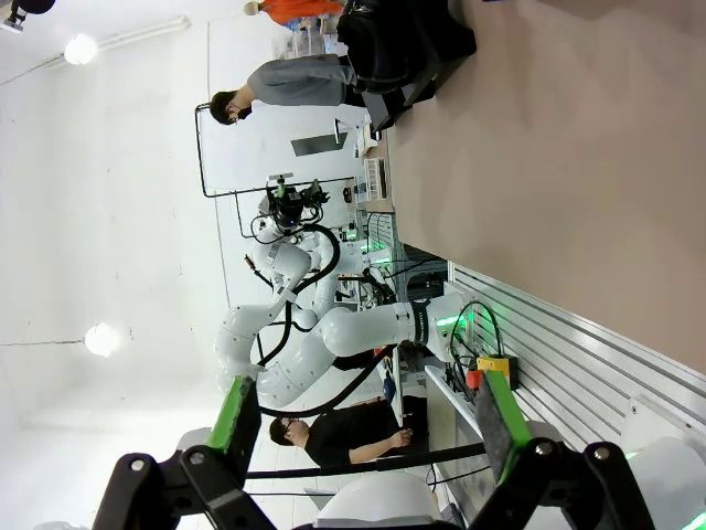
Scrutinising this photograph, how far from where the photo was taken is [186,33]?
180.24 inches

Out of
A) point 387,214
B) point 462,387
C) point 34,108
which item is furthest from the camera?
point 34,108

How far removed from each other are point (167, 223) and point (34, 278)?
209.9 cm

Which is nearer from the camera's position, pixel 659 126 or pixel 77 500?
pixel 659 126

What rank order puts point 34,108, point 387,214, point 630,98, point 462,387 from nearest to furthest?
1. point 630,98
2. point 462,387
3. point 387,214
4. point 34,108

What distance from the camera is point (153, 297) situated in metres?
4.797

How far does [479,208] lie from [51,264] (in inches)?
222.19

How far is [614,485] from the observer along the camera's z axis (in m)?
0.074

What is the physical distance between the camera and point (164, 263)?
4800 mm

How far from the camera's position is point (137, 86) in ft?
14.652

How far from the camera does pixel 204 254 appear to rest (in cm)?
493.5

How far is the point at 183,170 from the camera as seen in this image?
4720 millimetres

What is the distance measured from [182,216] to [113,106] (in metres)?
1.901

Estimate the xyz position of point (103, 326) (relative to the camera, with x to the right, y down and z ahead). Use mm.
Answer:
(-3396, 716, 4630)

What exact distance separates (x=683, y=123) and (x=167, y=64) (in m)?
5.908

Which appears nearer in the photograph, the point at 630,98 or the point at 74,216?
the point at 630,98

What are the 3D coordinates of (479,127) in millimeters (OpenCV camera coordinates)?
(185, -215, 545)

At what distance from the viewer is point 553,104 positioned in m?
0.350

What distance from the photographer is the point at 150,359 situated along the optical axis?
4830 mm

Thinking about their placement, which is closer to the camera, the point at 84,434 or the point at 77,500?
the point at 77,500

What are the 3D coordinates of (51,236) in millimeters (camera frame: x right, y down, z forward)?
(-4062, -488, 4249)

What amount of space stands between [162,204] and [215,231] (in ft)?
2.627

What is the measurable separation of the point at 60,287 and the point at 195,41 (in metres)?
3.870
